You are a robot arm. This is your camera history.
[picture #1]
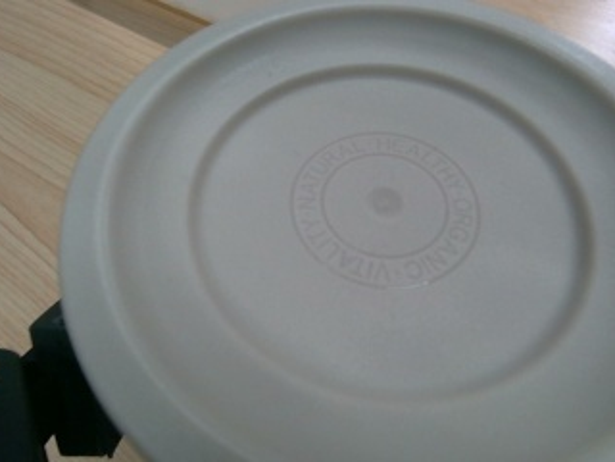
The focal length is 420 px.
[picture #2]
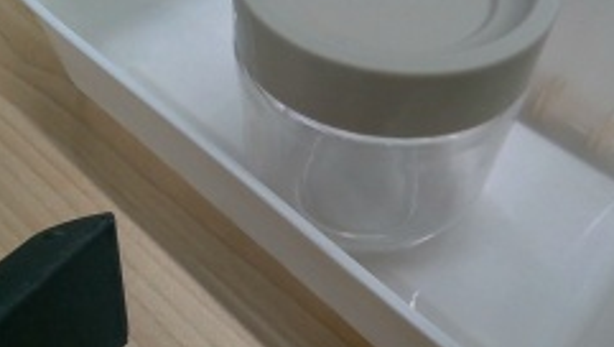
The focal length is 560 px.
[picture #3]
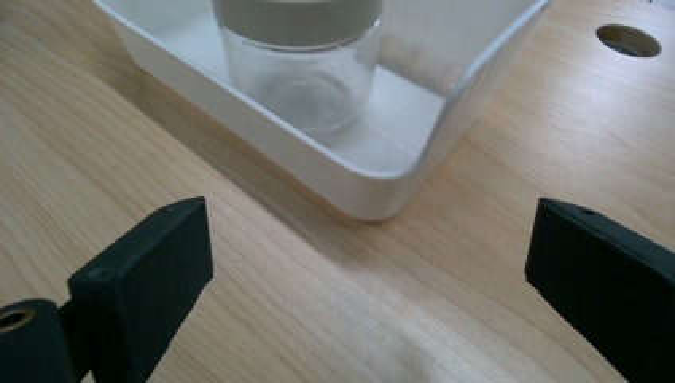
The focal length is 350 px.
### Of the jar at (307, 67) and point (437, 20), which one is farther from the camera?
point (437, 20)

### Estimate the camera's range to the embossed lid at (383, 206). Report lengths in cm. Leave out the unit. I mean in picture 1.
8.1

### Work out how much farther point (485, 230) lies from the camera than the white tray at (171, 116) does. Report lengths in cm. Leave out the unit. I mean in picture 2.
3.5

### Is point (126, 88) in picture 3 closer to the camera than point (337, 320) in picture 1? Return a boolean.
False

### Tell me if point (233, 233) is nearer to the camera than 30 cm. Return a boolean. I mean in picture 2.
True

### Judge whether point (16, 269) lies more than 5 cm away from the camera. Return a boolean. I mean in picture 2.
True

